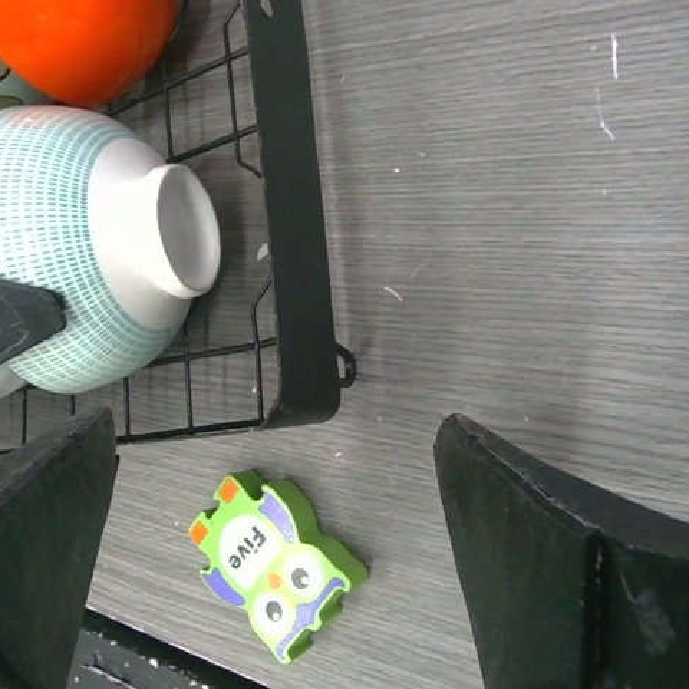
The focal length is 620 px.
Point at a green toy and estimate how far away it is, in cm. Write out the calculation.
Location: (283, 570)
Opposite edges: (218, 502), (330, 617)
Apparent span = √((330 - 218)² + (617 - 502)²) = 161 px
Actual span ≈ 6.5 cm
Distance = focal length · actual span / apparent span = 620 · 6.5 / 161 = 25.0 cm
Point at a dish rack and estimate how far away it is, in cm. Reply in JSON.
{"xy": [254, 372], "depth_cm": 28.2}
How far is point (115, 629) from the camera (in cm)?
31.6
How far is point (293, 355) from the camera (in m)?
0.207
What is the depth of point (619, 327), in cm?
21.3
